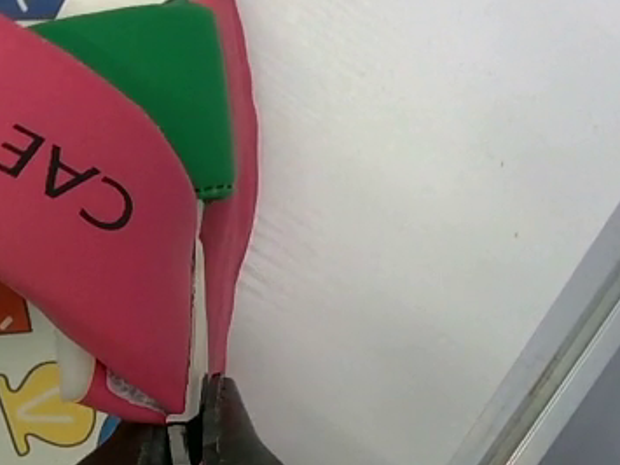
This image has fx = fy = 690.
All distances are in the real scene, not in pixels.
(1) Tell me the distance between pixel 619,98 and pixel 617,123. Reply in plain English.
Solution: I get 7mm.
(2) Find the depth of pixel 159,107. Reply in plain English.
Solution: 147mm from the camera.
(3) How much more distant than pixel 144,347 is pixel 617,123? Reply in plain English.
Solution: Around 123mm, I think.
(4) Please determine how far apart pixel 144,347 and pixel 27,79 are. Reply in plain English.
Solution: About 51mm.
(5) From this vantage point, how far off is pixel 27,79? Reply in plain English.
Solution: That's 118mm.
